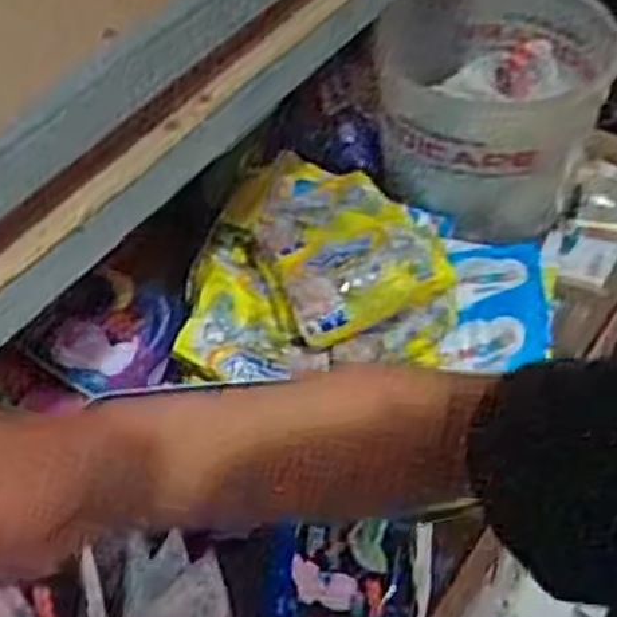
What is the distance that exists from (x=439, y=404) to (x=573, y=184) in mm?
801

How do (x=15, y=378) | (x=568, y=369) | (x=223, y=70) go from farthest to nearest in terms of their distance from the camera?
(x=15, y=378)
(x=223, y=70)
(x=568, y=369)

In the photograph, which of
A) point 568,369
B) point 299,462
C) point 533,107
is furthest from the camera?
point 533,107

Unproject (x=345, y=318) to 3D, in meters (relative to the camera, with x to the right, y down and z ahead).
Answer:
(0.031, 0.009, 0.865)

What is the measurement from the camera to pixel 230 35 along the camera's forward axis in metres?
0.56

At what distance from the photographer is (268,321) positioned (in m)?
0.91

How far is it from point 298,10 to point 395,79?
22.81 inches

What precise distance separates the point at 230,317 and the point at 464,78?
0.52 m

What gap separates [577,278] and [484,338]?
25.0cm

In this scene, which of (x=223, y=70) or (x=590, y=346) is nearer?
(x=223, y=70)

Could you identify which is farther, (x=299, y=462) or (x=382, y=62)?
(x=382, y=62)

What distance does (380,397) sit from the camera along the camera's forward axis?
0.48 metres

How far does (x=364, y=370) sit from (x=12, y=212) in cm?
18.6

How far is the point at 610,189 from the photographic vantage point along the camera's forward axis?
122.7cm

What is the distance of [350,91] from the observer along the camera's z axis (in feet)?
3.84

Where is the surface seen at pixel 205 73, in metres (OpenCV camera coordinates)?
(-0.058, -0.133, 0.572)

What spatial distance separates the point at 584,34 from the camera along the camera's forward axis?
1182 millimetres

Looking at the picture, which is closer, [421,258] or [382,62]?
[421,258]

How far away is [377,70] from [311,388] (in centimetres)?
76.7

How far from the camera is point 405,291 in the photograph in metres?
0.87

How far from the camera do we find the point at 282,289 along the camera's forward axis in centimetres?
88.7

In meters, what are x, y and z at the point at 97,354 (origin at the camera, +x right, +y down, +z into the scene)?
(-0.194, 0.042, 0.913)

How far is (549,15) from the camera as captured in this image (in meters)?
1.19
